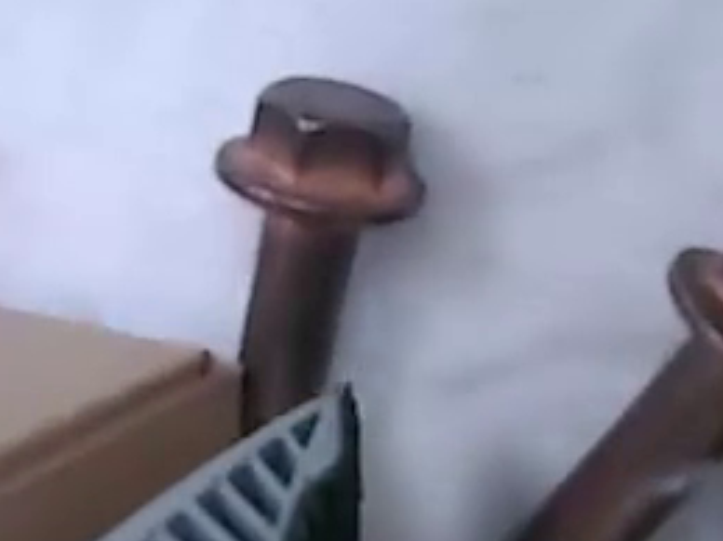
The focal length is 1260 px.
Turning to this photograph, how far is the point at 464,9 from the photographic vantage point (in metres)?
0.12

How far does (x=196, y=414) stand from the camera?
13.6cm

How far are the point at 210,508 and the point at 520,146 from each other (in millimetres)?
46

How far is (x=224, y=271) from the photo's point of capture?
140mm

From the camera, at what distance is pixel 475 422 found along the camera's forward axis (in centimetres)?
13.2

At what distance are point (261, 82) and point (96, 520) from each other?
0.05 m

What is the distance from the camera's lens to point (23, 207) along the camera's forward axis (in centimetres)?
14.6

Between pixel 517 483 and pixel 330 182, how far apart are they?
0.124 feet

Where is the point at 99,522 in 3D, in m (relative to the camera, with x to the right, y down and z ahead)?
(-0.026, 0.025, 0.128)

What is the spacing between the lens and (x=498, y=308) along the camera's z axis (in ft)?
0.42

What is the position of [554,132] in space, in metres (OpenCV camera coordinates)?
(0.019, -0.014, 0.123)

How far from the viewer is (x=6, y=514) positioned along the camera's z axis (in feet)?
0.39

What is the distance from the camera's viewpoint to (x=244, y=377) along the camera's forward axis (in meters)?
0.14

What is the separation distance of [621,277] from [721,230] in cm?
1.1
